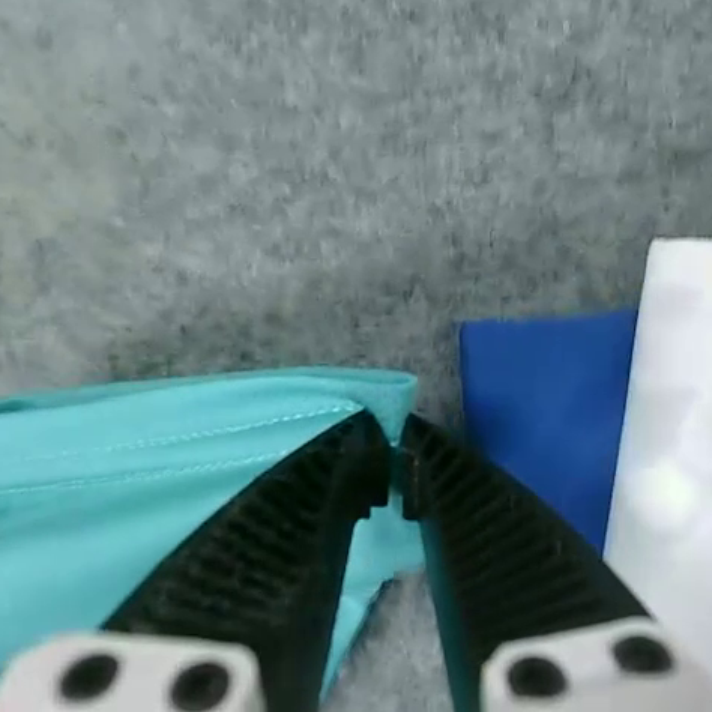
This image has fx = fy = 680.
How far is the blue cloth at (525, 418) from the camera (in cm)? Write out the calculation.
True size ≈ 3.7 cm
Endpoints: (464, 411), (619, 431)
Apparent size = √((619 − 464)² + (431 − 411)²) = 156 px
Depth = focal length × true size ÷ apparent size = 680 × 3.7 ÷ 156 = 16.1 cm
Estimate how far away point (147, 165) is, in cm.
17.1
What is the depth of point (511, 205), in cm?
16.9
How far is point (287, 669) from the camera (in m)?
0.081
